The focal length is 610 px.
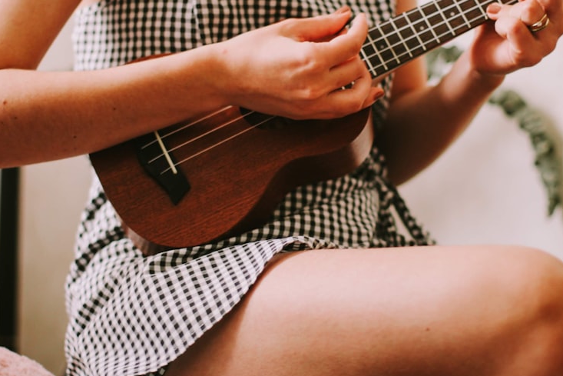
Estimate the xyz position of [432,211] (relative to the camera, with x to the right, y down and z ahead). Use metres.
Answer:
(0.36, 0.06, 1.45)

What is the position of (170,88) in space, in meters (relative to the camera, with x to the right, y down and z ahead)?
(-0.12, -0.11, 0.65)

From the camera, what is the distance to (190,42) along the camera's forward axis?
763 millimetres

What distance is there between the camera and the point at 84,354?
67cm

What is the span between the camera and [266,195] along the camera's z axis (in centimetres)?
70

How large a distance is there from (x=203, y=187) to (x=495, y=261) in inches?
13.5

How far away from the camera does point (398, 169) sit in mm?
1025

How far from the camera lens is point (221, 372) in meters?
0.56

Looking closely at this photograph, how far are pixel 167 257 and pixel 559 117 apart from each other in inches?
35.5

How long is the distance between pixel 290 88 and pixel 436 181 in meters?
0.88

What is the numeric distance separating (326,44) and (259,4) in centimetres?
18

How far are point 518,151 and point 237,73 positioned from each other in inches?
32.7

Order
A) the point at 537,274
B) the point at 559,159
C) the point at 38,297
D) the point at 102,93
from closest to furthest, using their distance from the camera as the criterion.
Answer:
the point at 537,274
the point at 102,93
the point at 559,159
the point at 38,297

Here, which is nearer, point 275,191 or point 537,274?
point 537,274

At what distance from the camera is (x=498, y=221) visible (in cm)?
132

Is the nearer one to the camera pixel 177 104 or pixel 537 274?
pixel 537 274

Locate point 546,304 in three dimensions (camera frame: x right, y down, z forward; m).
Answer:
(0.19, 0.08, 0.45)

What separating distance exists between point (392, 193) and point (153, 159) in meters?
0.36

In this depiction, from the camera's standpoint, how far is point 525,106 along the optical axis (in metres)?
1.25

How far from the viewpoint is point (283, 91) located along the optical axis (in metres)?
0.65

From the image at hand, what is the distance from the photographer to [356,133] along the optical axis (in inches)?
29.1

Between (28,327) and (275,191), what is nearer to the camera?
(275,191)

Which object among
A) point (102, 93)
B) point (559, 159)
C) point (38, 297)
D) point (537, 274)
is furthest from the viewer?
point (38, 297)
